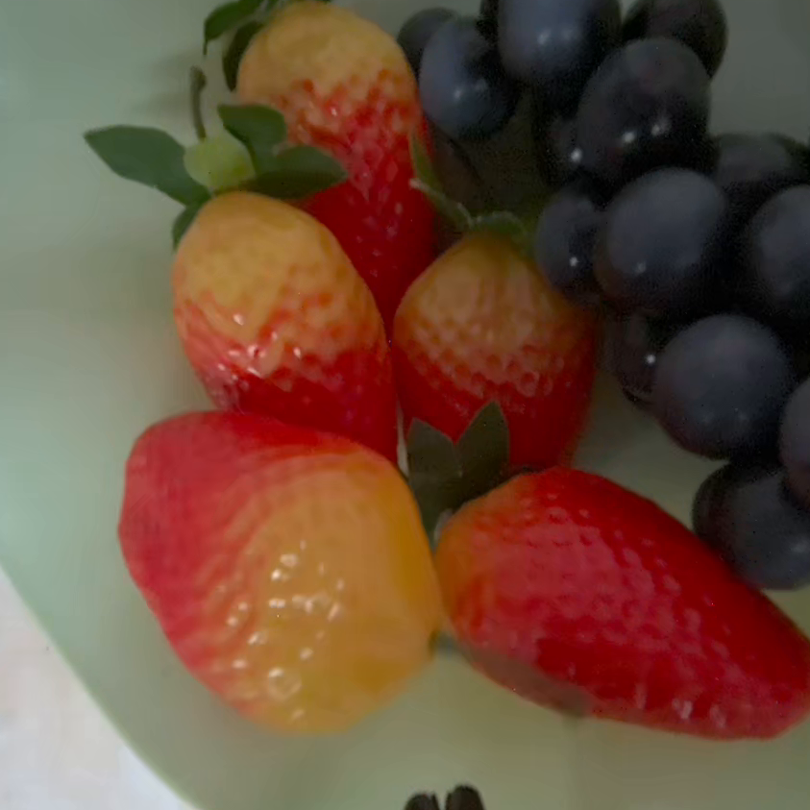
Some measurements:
Q1. Compared with 5.3 cm, is the strawberry seen at <267, 530> wider?
A1. No.

Q2. With the wrist camera held in place, toward which side should the strawberry seen at <267, 530> be moved to centre it horizontally in the image?
A2. Right.

